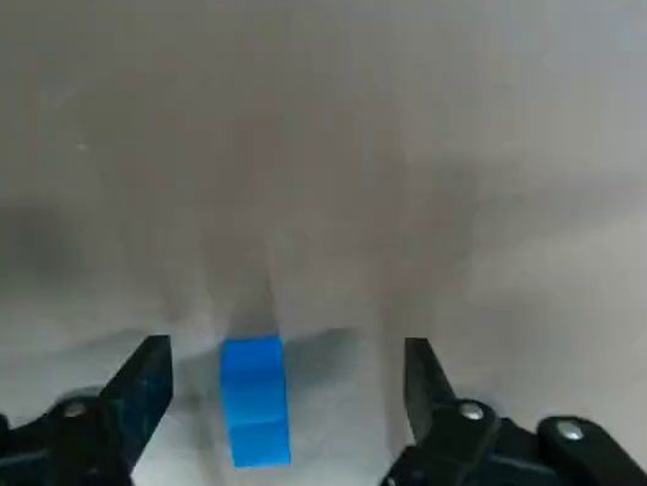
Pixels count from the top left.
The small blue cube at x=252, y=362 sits 13 mm from the gripper's fingertips.
